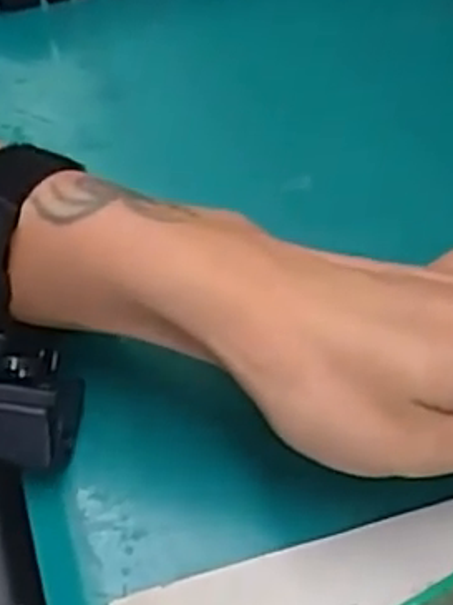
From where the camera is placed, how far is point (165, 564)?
327 millimetres

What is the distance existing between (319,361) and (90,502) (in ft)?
0.327

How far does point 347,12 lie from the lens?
0.515 meters

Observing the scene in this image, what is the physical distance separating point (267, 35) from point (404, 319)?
0.259 meters

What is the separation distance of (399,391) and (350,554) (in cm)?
6.8

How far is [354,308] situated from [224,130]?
0.225m

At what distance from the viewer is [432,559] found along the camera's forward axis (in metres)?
0.325

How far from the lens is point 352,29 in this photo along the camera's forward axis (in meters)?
0.510

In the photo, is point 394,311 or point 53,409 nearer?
point 394,311

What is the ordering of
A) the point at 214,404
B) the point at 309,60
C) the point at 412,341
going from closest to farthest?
the point at 412,341 → the point at 214,404 → the point at 309,60

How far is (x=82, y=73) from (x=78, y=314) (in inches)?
8.47

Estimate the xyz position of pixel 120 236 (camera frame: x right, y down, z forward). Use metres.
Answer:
(-0.032, -0.020, 0.311)

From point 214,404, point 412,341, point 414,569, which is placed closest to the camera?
point 412,341

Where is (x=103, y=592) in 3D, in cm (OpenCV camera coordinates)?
(-3.8, 9.1, 32.1)

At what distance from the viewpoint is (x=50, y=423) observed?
32.7cm

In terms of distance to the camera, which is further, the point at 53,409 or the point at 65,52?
the point at 65,52

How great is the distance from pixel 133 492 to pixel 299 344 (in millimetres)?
90

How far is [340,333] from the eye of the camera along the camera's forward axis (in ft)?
0.964

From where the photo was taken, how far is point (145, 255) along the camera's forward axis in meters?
0.308

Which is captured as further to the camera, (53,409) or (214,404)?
(214,404)

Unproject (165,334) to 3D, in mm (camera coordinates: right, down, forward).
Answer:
(-19, 10, 313)

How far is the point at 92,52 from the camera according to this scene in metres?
0.506

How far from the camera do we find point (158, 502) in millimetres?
343
